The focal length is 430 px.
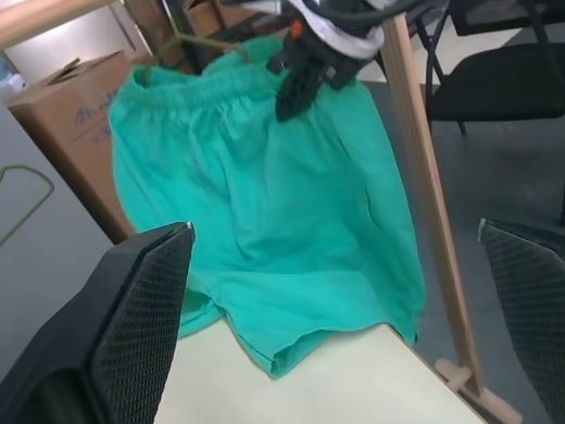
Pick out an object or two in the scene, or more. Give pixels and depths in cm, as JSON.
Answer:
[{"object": "wooden rack", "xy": [419, 183], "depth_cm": 71.8}]

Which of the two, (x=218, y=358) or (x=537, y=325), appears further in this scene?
(x=218, y=358)

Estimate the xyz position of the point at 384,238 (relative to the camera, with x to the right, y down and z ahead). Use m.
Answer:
(0.095, 0.025, 0.399)

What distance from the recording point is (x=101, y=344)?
6.3 cm

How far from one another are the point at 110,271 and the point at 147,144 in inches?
14.39

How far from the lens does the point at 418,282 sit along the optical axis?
408 millimetres

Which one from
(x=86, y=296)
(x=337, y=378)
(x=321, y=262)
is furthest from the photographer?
(x=321, y=262)

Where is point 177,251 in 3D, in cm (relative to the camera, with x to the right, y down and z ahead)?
(-2.3, 0.9, 9.6)

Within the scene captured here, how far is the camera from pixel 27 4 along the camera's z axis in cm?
36.1

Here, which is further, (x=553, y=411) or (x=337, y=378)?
(x=337, y=378)

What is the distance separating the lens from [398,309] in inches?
17.06

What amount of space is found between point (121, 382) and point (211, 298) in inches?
13.99

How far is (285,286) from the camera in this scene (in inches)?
15.65

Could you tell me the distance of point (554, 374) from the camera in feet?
0.251

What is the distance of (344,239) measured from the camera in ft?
1.388

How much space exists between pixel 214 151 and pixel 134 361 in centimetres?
35.9

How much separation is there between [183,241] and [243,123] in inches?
11.99

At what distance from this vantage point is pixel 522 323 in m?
0.087
